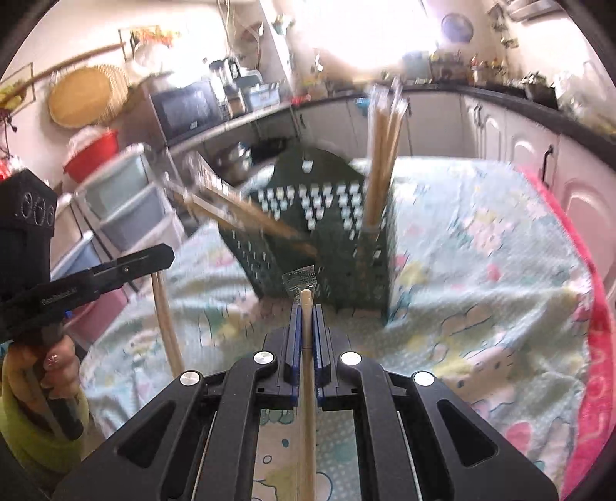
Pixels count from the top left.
The spot at (x=211, y=66) — depth in cm? Roughly is fine. Leave out the unit. -> 100
Between the spot at (x=211, y=66) and the spot at (x=340, y=80), how far is it in cm? Roughly is fine. Leave out the unit. -> 122
the spot at (x=280, y=106) or the spot at (x=340, y=80) nearer to camera -> spot at (x=280, y=106)
Estimate depth: the spot at (x=326, y=424). Give it in cm. Roughly is fine. Leave out the unit. -> 16
Tell me how far into the scene the spot at (x=251, y=199) sits, measured from the camera. Give it in cm. Roughly is fine. Leave out the unit. -> 29
